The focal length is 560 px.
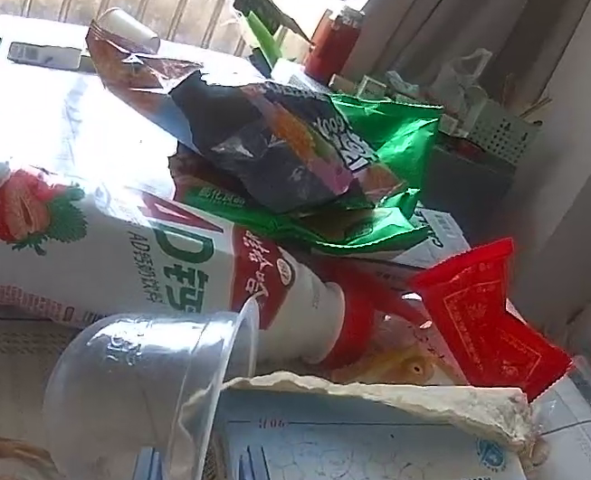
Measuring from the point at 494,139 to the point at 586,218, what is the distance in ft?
1.132

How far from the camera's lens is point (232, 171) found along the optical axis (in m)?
0.284

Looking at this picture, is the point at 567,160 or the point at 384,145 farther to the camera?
the point at 567,160

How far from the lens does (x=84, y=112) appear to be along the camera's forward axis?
43.9 cm

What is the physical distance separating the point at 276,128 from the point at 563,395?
288mm

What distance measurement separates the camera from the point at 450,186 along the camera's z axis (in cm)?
125.0

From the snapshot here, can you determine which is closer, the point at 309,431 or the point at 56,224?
the point at 309,431

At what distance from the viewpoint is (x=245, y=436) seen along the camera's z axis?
6.46 inches

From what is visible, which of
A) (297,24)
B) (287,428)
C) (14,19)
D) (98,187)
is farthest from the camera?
(297,24)

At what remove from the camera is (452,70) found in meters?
1.337

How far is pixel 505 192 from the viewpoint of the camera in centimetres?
135.7

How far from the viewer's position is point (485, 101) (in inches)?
50.25

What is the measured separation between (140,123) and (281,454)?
14.38 inches

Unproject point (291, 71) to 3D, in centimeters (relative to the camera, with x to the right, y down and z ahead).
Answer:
(0.1, -38.7, 124.2)

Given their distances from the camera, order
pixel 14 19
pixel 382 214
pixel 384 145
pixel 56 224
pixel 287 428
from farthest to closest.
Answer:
1. pixel 14 19
2. pixel 384 145
3. pixel 382 214
4. pixel 56 224
5. pixel 287 428

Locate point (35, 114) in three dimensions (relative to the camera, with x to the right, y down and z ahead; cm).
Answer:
(-20.1, -10.7, 40.2)

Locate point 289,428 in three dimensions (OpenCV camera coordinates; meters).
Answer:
(-0.001, 0.060, 0.172)

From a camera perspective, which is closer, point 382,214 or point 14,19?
point 382,214

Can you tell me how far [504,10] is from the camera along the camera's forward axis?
1337 millimetres

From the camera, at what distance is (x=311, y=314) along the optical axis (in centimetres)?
24.4

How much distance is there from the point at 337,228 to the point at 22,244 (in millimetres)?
158

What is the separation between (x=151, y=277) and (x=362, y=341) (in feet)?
0.350

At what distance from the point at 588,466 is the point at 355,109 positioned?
0.301m
